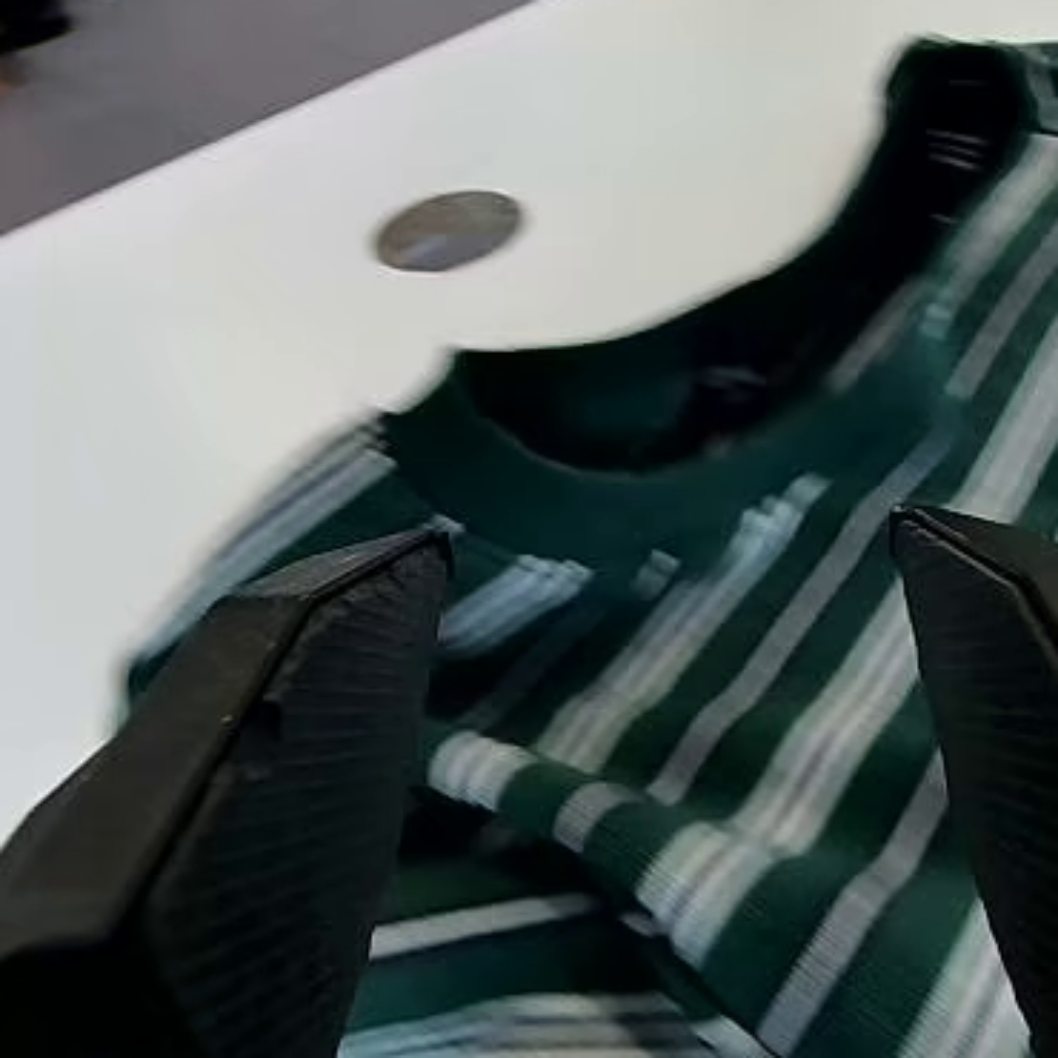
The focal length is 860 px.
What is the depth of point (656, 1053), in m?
0.13
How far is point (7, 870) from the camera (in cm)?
5.5
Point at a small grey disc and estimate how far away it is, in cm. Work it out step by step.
Pixel: (447, 233)
Edges: (378, 254), (519, 207)
Apparent size = √((519 - 378)² + (254 - 207)²) = 149 px
Physical size ≈ 6.1 cm
Depth = focal length × physical size / apparent size = 860 × 6.1 / 149 = 35.2 cm
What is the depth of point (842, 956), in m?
0.13
